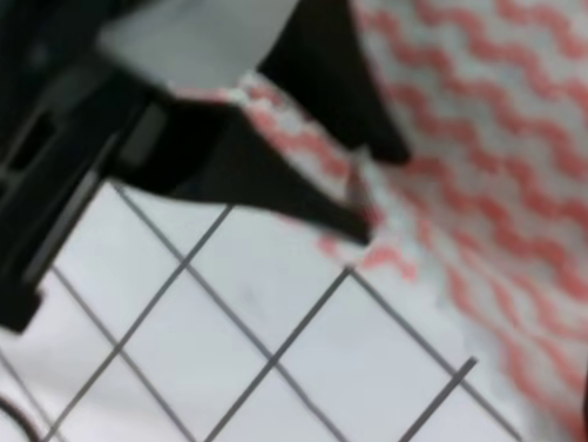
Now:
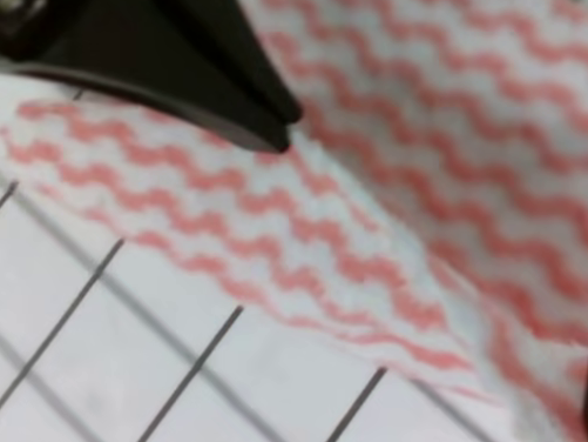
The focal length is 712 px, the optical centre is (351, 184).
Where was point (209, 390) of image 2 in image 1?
[357, 297]
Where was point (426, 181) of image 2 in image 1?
out of view
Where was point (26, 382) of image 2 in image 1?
[182, 278]
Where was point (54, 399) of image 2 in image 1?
[208, 295]
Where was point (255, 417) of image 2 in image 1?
[402, 326]
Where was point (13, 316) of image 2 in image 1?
[171, 217]
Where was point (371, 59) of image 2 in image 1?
out of view
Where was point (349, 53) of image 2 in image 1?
out of view
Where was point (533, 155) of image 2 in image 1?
out of view
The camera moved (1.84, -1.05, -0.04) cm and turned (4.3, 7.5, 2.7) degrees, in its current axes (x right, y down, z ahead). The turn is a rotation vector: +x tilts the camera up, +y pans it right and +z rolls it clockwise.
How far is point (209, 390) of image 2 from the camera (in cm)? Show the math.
Same point in image 1: (357, 297)
Lens distortion: small
Corrected for the turn = (357, 297) rotated by (-4.3, -7.5, -2.7) degrees = (269, 355)
Disparity in x = 269 − 209 = 60 px
Pixels from centre = 269 − 351 = -82 px
Depth = (focal length × move right − pixels from centre × move ahead) ÷ disparity = (712 × 1.84 − (-82) × (-0.04)) ÷ 60 = (1310.08 − 3.28) ÷ 60 = 1306.8 ÷ 60 = 21.8 cm
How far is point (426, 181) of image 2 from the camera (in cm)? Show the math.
Same point in image 1: out of view, so can't triangulate
Depth by eye ≈ 21.6 cm
